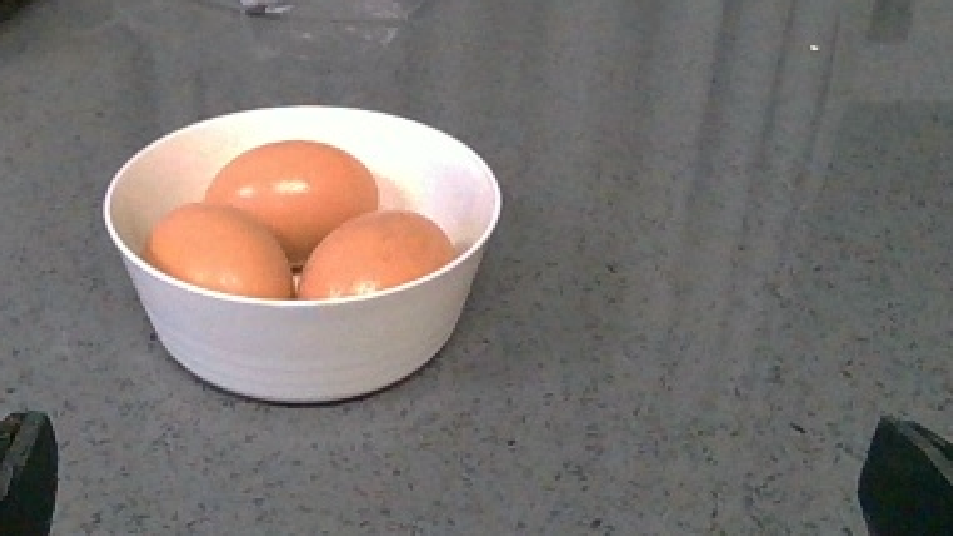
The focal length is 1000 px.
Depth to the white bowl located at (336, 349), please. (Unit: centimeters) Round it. 27 centimeters
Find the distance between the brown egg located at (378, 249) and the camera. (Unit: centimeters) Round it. 28 centimeters
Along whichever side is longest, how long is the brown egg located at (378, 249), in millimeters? 43 millimeters
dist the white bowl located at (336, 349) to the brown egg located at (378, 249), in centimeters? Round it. 3 centimeters
